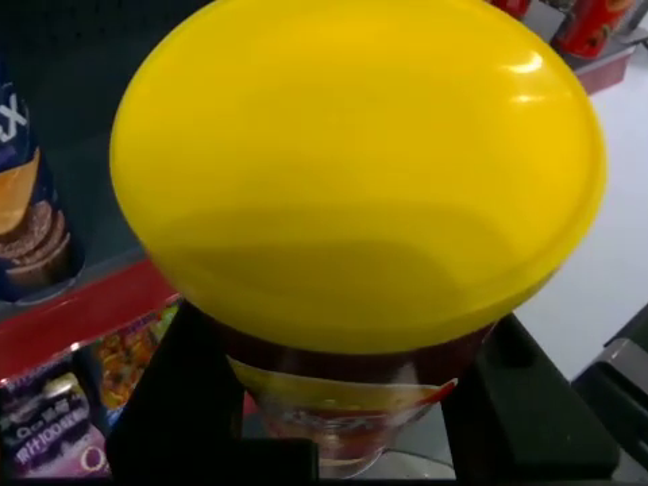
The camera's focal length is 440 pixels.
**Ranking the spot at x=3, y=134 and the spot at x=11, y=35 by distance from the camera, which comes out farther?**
The spot at x=11, y=35 lies farther out.

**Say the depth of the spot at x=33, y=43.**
Somewhere near 43.7 cm.

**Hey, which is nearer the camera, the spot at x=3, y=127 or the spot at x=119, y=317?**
The spot at x=3, y=127 is closest.

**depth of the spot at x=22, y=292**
Depth: 25.4 cm.

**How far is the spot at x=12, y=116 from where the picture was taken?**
19.5 cm from the camera.

